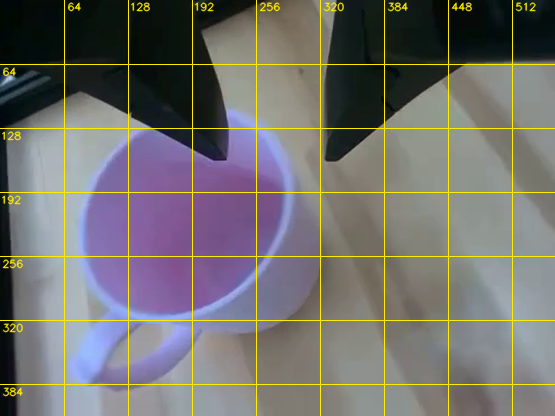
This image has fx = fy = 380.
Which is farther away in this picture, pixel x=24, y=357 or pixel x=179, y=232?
Pixel x=24, y=357
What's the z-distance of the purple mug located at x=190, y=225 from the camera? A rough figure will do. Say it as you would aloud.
Two hundred eleven millimetres
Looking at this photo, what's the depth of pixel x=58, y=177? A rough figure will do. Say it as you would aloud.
Three hundred millimetres
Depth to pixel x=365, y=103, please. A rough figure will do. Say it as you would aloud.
Sixty-eight millimetres
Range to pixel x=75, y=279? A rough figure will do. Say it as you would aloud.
Two hundred fifty-nine millimetres
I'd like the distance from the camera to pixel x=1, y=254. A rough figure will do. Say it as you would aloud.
Two hundred seventy-one millimetres
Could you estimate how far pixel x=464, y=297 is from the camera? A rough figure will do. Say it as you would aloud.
One hundred eighty-eight millimetres
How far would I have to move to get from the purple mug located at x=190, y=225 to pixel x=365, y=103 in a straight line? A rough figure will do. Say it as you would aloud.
One hundred fifty-nine millimetres
